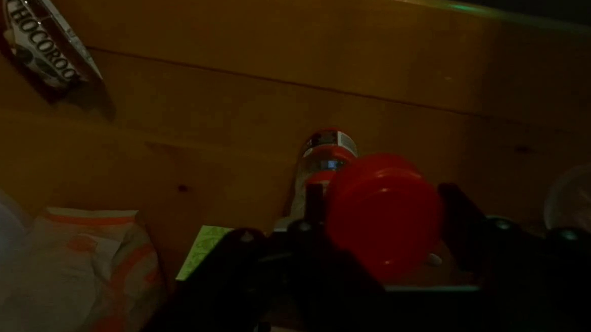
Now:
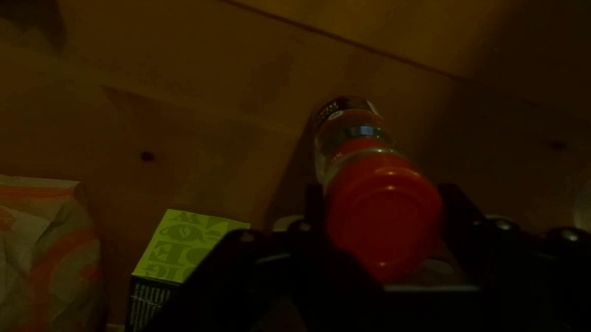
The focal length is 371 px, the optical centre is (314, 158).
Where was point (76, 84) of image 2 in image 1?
[127, 142]
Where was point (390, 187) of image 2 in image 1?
moved
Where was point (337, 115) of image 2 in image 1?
[309, 152]
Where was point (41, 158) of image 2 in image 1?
[110, 196]
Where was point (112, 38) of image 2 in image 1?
[147, 107]
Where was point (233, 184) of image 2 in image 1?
[249, 204]
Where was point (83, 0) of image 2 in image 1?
[124, 84]
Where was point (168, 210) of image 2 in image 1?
[203, 226]
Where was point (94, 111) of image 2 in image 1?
[141, 160]
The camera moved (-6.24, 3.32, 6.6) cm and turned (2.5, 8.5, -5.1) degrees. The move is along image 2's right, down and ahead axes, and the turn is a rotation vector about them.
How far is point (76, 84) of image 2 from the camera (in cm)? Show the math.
Match in image 1: (127, 142)
Lens distortion: small
Corrected for the turn = (127, 142) rotated by (-2.5, -8.5, 5.1) degrees = (54, 137)
Disparity in y = 137 - 84 = 53 px
Pixels from centre = 137 - 158 = -21 px
Depth = (focal length * move down - pixels from centre * move ahead) / disparity = (371 * 3.32 - (-21) * 6.6) / 53 = (1231.72 - (-138.6)) / 53 = 1370.32 / 53 = 25.9 cm
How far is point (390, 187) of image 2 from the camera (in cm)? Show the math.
Match in image 1: it moved, so can't triangulate
Estimated depth: about 14.7 cm
